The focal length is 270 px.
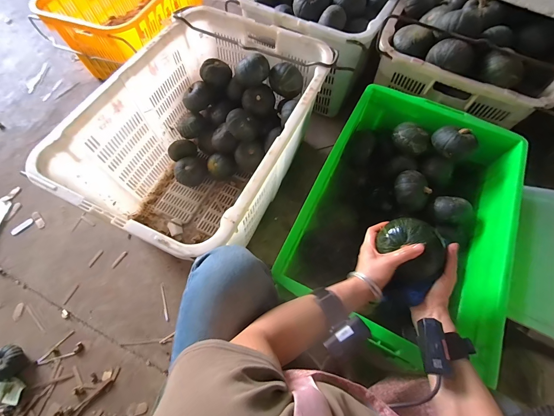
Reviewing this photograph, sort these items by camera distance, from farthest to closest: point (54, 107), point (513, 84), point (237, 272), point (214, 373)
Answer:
point (54, 107), point (513, 84), point (237, 272), point (214, 373)

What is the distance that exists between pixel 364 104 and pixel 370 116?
4.5 cm

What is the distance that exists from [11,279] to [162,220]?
44.7 cm

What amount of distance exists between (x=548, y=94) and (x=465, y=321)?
604mm

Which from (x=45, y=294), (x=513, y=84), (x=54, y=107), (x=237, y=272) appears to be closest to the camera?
(x=237, y=272)

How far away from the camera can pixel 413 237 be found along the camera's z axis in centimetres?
44.6

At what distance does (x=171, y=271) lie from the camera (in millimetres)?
794

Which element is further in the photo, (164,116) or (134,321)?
(164,116)

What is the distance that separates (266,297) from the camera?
0.428m

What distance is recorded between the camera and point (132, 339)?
735 millimetres

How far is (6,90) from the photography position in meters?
1.078

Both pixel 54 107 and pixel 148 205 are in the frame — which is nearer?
pixel 148 205

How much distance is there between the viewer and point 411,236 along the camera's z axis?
0.447 m

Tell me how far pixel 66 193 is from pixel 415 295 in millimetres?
658

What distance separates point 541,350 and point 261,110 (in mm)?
942

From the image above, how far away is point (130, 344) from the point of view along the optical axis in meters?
0.729

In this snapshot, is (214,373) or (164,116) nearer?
(214,373)

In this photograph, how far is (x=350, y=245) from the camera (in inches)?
26.00

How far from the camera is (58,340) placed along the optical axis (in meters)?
0.728

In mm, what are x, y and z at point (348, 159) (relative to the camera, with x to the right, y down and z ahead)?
(194, -133, 736)

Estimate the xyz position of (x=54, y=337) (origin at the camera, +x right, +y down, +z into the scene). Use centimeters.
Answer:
(-59.5, 34.4, 73.0)

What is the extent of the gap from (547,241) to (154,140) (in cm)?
110.9

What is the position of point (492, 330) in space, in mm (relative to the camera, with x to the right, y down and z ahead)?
(383, 216, 487)
